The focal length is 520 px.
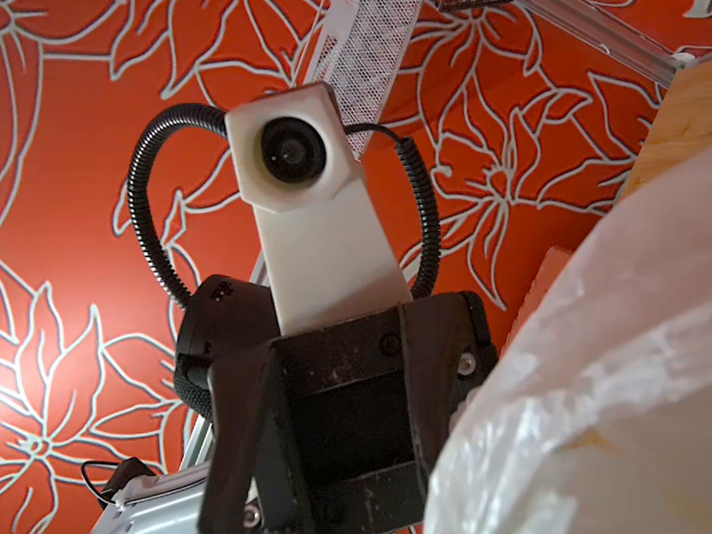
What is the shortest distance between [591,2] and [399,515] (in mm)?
716

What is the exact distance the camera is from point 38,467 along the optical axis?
854 millimetres

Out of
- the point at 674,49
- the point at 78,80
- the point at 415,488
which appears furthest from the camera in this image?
the point at 78,80

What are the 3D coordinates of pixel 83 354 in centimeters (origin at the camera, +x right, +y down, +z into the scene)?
(-37.8, 11.8, 82.3)

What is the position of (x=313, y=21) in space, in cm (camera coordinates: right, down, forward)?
(-5.1, -30.9, 73.1)

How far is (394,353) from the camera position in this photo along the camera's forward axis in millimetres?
177

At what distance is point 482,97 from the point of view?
28.91 inches

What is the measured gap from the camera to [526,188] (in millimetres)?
749

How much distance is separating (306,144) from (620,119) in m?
0.70

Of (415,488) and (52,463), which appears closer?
(415,488)

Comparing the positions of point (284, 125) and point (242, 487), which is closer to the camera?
point (242, 487)

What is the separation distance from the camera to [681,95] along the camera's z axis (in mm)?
612

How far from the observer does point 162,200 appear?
2.572 feet

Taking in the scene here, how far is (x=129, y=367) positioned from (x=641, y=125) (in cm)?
82.8

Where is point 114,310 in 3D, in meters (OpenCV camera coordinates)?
(-0.333, 0.060, 0.811)

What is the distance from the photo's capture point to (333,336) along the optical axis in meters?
0.18

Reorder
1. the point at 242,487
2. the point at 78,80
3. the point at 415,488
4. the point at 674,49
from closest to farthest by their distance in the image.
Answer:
the point at 242,487 < the point at 415,488 < the point at 674,49 < the point at 78,80

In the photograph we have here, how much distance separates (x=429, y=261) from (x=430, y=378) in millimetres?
45

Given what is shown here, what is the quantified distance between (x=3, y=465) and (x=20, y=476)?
27 millimetres

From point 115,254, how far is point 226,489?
0.72 meters

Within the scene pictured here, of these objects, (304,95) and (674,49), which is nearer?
(304,95)

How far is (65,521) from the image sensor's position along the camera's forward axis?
2.839 ft

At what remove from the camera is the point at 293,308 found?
0.19m
